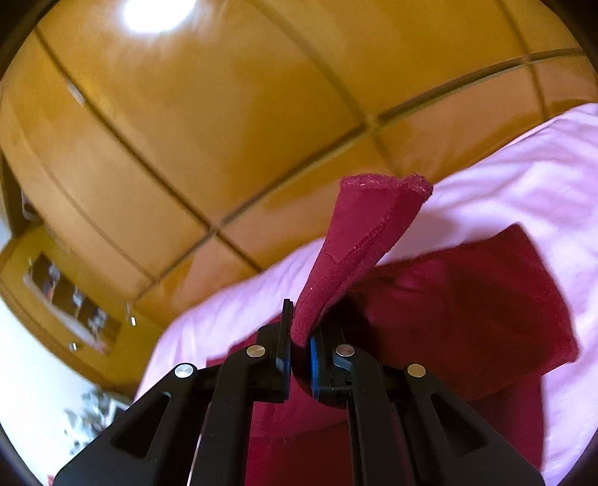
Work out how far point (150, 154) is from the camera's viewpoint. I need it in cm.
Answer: 37.2 cm
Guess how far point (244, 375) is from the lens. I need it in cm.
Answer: 6.3 cm
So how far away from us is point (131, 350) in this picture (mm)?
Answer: 1612 mm
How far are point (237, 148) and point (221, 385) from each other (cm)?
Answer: 39.2 cm
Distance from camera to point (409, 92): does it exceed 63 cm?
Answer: no
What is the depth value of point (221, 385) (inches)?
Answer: 2.3 in
